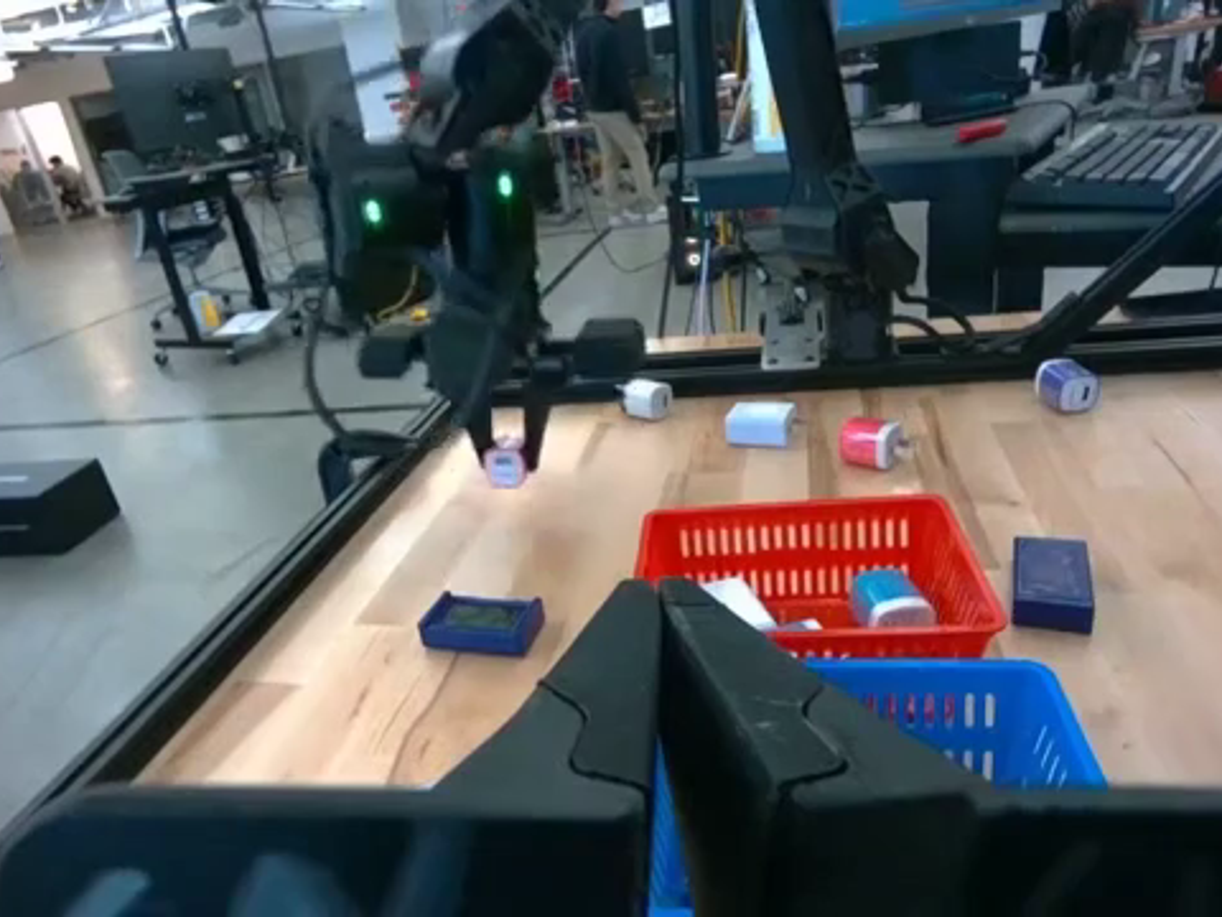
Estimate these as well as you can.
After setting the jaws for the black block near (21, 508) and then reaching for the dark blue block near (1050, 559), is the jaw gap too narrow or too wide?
too wide
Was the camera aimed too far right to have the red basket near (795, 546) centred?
no
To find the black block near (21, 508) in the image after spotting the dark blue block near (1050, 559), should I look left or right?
left
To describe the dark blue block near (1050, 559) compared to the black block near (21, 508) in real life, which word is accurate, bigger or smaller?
smaller
